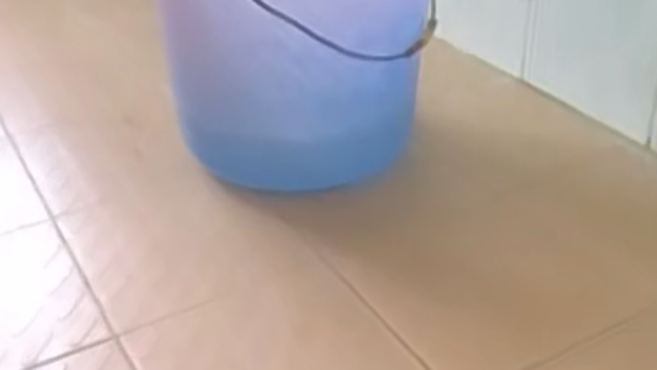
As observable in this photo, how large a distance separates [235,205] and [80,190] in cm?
17.1

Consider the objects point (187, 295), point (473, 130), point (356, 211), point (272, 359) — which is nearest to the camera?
point (272, 359)

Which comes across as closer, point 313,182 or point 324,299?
point 324,299

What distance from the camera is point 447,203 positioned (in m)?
0.842

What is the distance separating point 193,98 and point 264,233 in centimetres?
15.8

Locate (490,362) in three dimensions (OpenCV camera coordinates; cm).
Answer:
(12.7, 13.9, 69.2)

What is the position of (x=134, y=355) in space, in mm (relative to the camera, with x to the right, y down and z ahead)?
(-158, 139, 704)

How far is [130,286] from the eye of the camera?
2.585 ft

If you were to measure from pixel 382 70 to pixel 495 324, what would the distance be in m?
0.249

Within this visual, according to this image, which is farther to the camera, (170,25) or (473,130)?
(473,130)

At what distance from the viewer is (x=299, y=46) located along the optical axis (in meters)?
0.741

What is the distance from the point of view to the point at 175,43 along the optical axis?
0.840 meters

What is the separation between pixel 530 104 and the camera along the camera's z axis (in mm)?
1051

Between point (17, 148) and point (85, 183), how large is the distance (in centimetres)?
15.8

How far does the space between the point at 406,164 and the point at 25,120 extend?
18.81 inches

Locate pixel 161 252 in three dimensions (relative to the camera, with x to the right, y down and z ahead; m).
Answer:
(-0.158, 0.063, 0.809)

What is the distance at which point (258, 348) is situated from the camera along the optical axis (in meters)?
0.698

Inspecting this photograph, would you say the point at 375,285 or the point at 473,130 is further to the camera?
the point at 473,130

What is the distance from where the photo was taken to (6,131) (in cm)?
103.9

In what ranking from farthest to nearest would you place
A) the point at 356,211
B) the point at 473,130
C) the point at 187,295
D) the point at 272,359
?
the point at 473,130
the point at 356,211
the point at 187,295
the point at 272,359

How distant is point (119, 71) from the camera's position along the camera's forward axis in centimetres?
131.7

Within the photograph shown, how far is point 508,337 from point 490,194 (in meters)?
0.181

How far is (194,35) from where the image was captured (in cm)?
79.9
